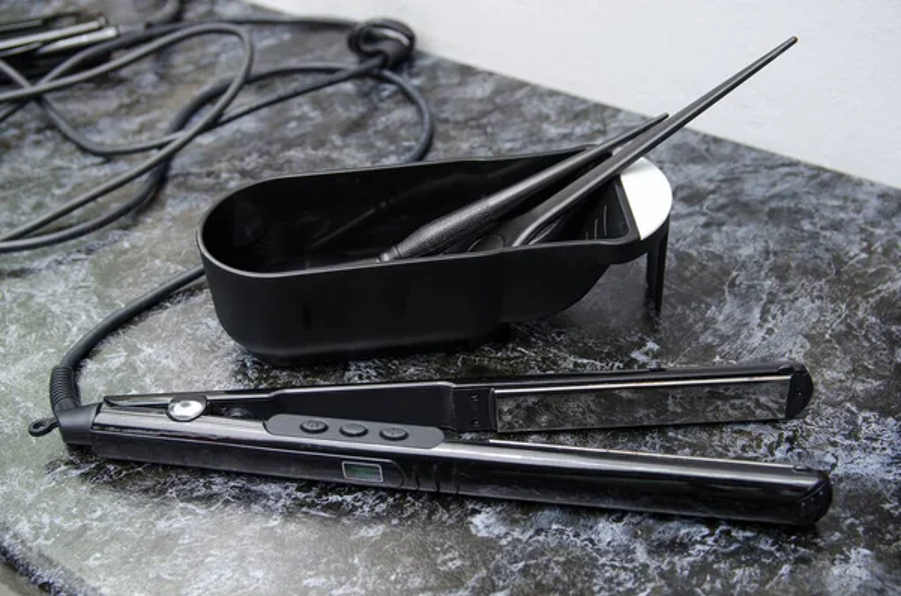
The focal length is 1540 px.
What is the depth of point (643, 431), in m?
0.583
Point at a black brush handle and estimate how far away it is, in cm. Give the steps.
Position in the image: (499, 201)
Opposite edges: (379, 258), (664, 117)
Apparent size = √((664 - 379)² + (258 - 117)²) = 318 px
Real size ≈ 12.9 cm
Depth = focal length · real size / apparent size = 1540 · 12.9 / 318 = 62.5 cm
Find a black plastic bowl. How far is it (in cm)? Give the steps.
Position in the image: (401, 296)
Opposite edges: (207, 273), (662, 242)
Apparent size = √((662 - 207)² + (273 - 242)²) = 456 px
Real size ≈ 18.0 cm
Depth = focal length · real size / apparent size = 1540 · 18.0 / 456 = 60.8 cm
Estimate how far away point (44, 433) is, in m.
0.592
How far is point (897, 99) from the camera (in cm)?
68.6
